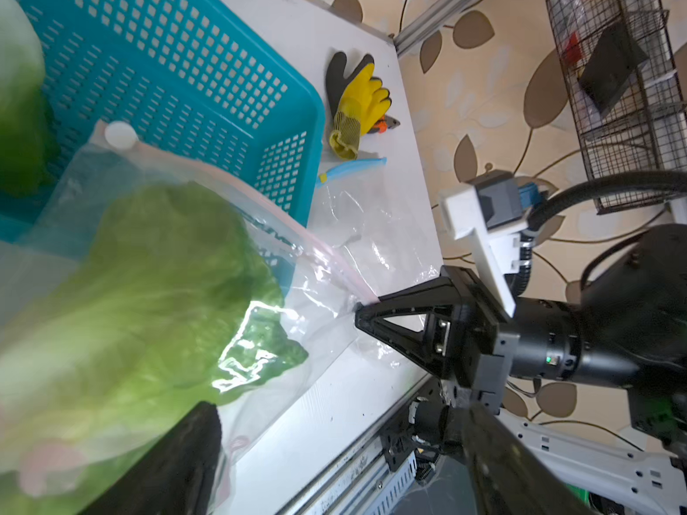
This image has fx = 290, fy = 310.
Is the teal basket at pixel [156, 60] left or right of the gripper, and by how much? Answer: 207 mm to the left to line up with the teal basket at pixel [156, 60].
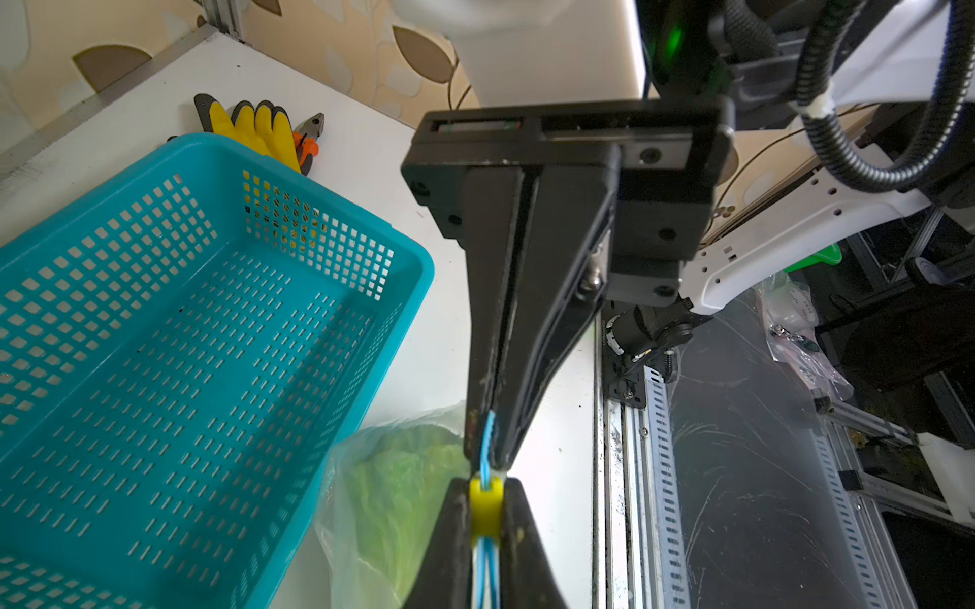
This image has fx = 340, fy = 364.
Is the basket at pixel [211, 299] left or right of the gripper, and by how much? Answer: 289 mm to the left to line up with the basket at pixel [211, 299].
